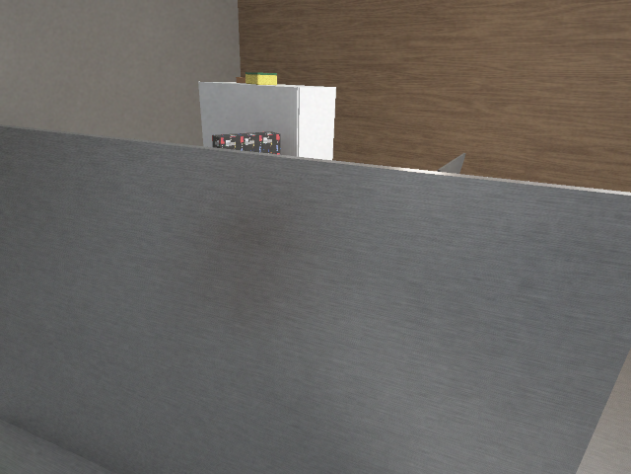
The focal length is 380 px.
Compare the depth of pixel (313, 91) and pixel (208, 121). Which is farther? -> pixel (208, 121)
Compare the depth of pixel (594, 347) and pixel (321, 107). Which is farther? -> pixel (321, 107)
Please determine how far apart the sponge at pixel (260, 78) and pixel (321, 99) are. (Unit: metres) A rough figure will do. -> 0.2
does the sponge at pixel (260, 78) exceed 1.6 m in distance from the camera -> no
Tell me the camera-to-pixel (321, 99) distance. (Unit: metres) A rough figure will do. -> 1.2
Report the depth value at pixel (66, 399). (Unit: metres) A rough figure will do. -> 1.2
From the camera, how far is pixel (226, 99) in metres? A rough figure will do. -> 1.3
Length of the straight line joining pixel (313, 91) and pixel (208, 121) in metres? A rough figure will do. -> 0.4
